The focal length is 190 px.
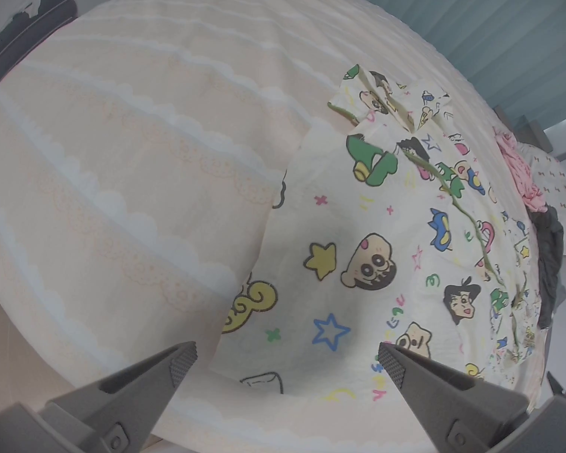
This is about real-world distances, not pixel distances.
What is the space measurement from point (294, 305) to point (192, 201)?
86 millimetres

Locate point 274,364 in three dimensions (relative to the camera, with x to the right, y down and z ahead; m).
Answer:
(-0.005, 0.072, 0.085)

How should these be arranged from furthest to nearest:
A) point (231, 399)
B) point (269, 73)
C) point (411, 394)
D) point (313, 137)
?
point (269, 73) → point (313, 137) → point (231, 399) → point (411, 394)

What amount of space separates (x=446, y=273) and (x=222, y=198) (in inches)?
7.93

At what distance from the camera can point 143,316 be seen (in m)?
0.087

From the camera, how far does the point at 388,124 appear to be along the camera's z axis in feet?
0.589

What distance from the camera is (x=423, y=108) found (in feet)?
0.639

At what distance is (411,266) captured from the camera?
130mm

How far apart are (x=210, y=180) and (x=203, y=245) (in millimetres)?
43

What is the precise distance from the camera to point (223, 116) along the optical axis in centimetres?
13.9

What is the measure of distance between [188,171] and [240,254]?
0.211 feet

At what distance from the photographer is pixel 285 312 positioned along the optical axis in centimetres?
9.5

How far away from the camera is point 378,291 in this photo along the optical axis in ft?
0.380

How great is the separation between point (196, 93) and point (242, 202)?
0.366ft

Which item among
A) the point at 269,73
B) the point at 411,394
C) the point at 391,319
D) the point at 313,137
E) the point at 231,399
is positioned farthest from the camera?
the point at 269,73

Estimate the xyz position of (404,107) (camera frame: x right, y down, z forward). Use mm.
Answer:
(144, -148, 193)

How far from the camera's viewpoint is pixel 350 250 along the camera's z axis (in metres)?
0.116

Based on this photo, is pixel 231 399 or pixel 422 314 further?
pixel 422 314

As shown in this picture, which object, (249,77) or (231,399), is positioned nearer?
(231,399)

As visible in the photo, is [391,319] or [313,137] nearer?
[391,319]

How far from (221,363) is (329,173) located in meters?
0.129

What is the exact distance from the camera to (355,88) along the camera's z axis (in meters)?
0.190

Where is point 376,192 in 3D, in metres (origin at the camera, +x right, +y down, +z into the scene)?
(0.067, -0.026, 0.131)
